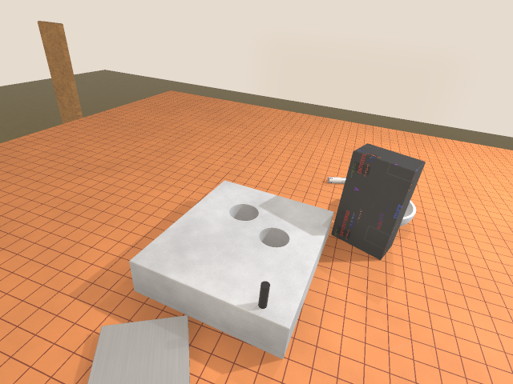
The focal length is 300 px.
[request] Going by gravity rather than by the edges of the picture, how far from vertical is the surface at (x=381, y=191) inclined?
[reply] 0 degrees.
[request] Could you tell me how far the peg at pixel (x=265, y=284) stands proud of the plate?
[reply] 2.3 cm.
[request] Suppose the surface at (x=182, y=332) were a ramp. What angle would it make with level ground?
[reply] 0 degrees.
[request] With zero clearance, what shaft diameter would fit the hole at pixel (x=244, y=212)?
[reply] 3.4 cm.
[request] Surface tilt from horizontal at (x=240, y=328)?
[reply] 90 degrees.
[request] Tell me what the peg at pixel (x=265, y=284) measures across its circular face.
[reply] 0.7 cm.
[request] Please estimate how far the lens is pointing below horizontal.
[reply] 30 degrees.
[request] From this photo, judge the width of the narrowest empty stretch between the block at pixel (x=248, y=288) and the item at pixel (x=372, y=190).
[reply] 0.7 cm.
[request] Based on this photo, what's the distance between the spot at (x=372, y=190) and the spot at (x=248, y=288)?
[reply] 17.5 cm.
